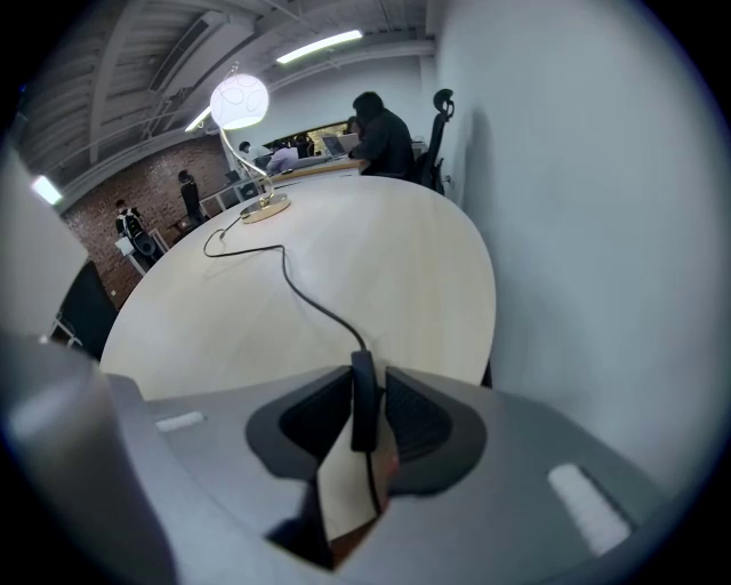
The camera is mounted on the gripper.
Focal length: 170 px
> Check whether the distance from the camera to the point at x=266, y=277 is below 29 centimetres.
yep
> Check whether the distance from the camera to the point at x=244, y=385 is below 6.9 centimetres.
nope
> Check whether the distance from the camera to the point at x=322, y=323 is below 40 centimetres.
yep
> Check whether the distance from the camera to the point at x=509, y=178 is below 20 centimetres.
nope
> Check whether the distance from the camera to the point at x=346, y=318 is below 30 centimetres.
yep
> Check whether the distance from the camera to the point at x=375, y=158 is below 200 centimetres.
yep
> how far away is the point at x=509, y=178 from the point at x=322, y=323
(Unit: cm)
about 83.6 centimetres
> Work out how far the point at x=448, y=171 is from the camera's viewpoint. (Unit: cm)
about 164.9 centimetres
